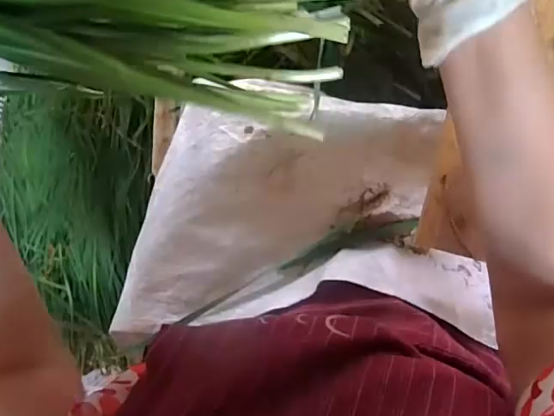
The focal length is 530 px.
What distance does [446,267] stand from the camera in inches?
16.30

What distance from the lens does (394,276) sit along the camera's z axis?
1.319 ft

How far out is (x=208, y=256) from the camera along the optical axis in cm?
44.2

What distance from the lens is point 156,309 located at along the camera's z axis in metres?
0.43

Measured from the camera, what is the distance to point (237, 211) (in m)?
0.45

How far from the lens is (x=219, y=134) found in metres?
0.46

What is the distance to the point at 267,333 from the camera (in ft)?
0.95

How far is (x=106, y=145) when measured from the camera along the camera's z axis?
0.76m

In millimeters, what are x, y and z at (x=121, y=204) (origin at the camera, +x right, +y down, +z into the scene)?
(-229, -1, 759)

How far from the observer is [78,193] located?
2.578 feet
